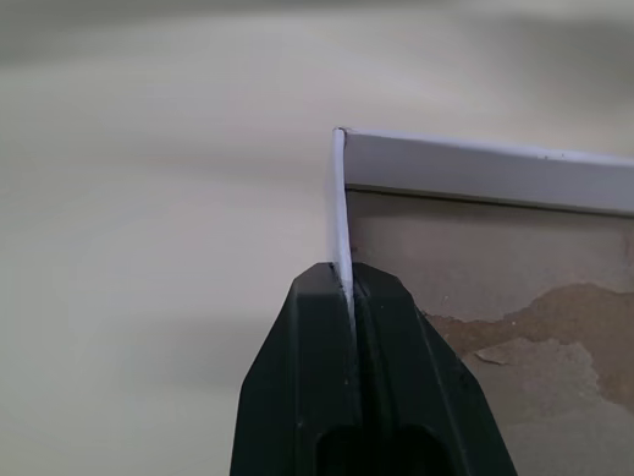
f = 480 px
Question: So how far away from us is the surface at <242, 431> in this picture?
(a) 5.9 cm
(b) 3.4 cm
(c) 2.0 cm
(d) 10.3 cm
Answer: a

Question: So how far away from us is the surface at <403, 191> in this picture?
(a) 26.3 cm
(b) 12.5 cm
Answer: b

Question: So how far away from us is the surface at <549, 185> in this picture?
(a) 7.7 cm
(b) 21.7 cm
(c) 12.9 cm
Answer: c

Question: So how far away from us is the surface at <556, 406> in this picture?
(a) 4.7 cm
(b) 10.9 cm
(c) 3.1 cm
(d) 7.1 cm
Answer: b

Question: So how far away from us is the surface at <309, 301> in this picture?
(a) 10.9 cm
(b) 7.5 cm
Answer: b

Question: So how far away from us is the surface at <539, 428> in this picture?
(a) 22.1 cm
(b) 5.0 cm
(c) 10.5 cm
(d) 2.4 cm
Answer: c

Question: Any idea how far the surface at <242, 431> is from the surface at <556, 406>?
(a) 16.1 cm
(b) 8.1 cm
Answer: b

